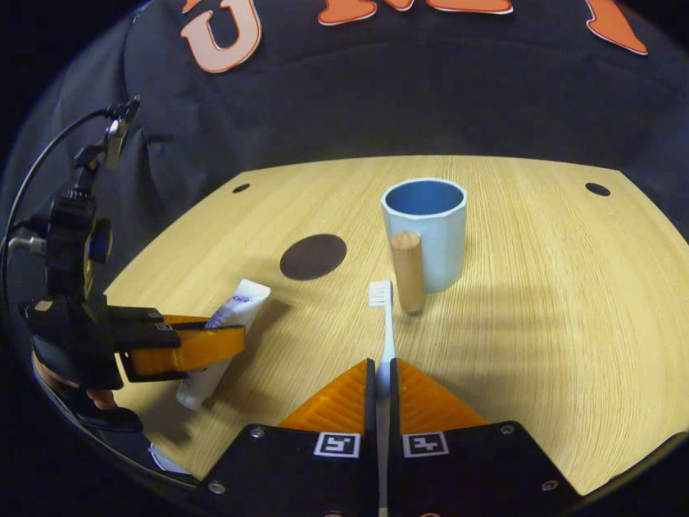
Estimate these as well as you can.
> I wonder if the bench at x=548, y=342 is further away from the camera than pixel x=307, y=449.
Yes.
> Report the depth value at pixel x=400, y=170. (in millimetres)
525 mm.
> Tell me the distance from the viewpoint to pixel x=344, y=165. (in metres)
0.621 m.
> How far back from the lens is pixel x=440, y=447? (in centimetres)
5.7 cm.
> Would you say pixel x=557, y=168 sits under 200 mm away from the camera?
No.
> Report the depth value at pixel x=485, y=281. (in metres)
0.247 m.
